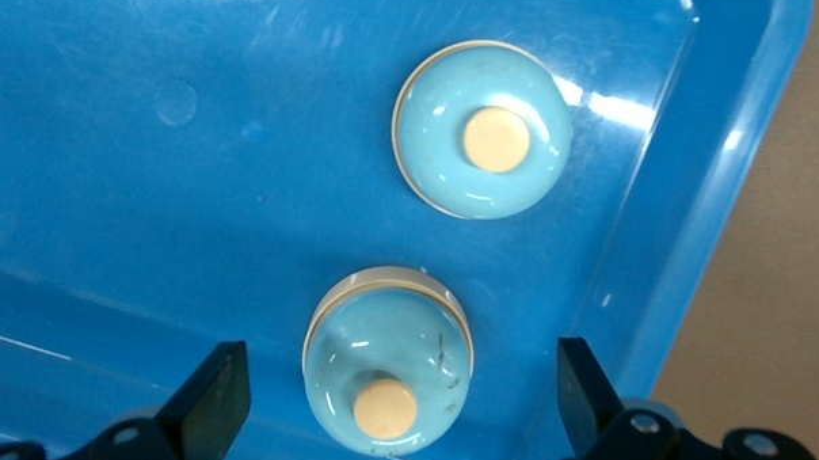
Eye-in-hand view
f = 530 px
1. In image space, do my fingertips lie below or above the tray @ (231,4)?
Below.
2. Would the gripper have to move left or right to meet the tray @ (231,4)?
Left.
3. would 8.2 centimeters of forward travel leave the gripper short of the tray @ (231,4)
No.
